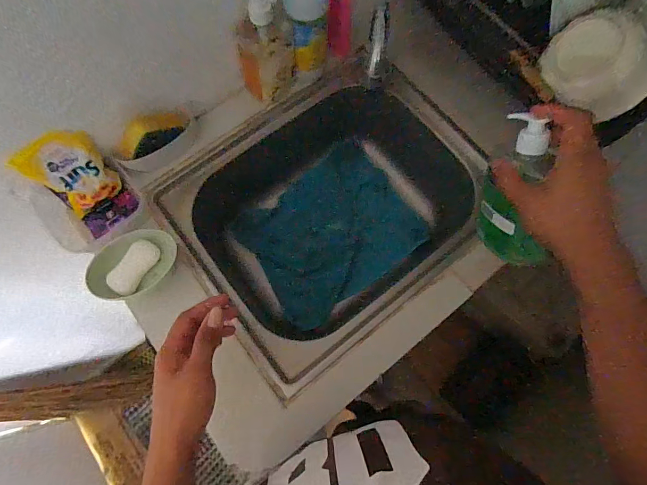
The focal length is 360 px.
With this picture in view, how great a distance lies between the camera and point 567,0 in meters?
0.49

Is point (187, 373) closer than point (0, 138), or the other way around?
point (187, 373)

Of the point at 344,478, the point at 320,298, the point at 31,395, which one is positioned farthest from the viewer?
the point at 31,395

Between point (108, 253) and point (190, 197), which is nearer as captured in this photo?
point (108, 253)

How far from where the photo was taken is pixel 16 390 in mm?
899

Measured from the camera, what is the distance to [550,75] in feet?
1.63

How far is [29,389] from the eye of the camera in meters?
0.93

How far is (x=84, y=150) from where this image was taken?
1.653 ft

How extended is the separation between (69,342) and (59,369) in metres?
0.08

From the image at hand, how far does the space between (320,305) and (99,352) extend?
32.42 inches

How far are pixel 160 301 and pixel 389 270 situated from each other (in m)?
0.44

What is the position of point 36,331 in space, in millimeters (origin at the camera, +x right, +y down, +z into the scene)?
(-729, 225, 921)

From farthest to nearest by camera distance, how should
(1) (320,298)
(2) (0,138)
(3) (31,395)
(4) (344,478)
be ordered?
(3) (31,395) > (1) (320,298) > (2) (0,138) > (4) (344,478)

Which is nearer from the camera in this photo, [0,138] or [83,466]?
[0,138]

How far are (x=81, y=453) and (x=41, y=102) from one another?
1249 millimetres

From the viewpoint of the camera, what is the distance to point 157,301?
52.0 cm

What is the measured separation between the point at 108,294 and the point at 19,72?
0.28 m

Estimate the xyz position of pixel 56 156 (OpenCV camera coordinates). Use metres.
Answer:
(-0.361, -0.116, 0.489)

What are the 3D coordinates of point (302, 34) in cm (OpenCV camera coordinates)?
(-3.3, -32.3, 56.4)

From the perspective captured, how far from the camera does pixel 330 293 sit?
0.74m

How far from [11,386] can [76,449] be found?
0.45 m

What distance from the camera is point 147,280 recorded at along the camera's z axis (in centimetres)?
51.6

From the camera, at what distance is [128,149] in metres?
0.53
